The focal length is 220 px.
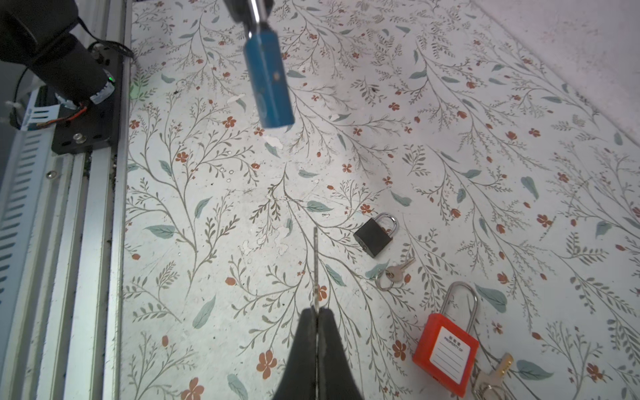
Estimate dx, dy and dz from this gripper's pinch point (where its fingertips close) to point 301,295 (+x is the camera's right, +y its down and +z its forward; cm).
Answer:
(-1.6, 4.6, 13.2)

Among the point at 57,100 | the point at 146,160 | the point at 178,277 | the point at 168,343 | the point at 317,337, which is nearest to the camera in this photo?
the point at 317,337

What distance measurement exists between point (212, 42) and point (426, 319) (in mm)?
507

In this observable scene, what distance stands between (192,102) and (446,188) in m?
0.376

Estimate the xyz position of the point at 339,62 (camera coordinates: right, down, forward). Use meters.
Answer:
(0.037, -0.215, 0.391)

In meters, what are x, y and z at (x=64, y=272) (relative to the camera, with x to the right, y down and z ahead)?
(-0.256, 0.075, 0.225)

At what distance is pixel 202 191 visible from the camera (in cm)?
27.2

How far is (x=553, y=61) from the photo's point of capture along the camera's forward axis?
1.388 ft

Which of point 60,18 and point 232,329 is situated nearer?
point 232,329

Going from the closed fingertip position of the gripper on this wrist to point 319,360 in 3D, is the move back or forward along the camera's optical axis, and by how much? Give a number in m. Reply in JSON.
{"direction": "back", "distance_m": 0.027}

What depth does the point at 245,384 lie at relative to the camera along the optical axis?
0.636 ft

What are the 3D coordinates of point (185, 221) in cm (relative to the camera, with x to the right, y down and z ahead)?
(-15.1, 3.0, 25.5)

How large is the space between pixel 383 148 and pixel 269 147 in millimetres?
159

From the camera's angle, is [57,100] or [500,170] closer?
[500,170]

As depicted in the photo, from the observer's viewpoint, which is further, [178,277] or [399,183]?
[399,183]

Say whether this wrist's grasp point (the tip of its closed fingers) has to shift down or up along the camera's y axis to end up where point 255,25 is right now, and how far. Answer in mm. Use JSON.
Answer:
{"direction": "up", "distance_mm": 111}

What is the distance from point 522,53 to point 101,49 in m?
0.746

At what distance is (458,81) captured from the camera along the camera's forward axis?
15.07 inches

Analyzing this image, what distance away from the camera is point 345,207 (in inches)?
10.68

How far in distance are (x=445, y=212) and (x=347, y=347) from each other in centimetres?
18.3

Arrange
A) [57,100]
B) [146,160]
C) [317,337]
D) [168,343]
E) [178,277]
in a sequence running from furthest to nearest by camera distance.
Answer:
[57,100], [146,160], [178,277], [168,343], [317,337]

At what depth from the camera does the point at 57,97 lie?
0.301m

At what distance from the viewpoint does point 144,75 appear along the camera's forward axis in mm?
356

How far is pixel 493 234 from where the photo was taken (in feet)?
0.866

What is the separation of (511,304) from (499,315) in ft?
0.063

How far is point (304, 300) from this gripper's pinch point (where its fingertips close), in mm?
140

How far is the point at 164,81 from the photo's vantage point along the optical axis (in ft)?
1.151
